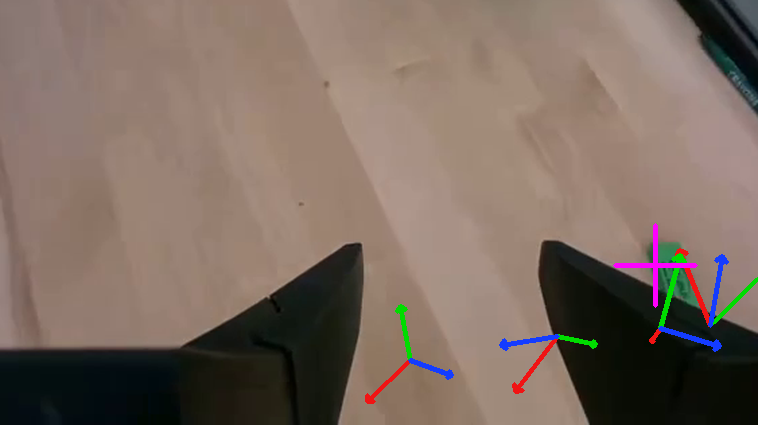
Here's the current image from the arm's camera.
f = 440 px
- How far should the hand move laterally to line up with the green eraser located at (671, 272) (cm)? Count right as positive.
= 15.2
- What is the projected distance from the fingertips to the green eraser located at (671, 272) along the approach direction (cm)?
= 13.8
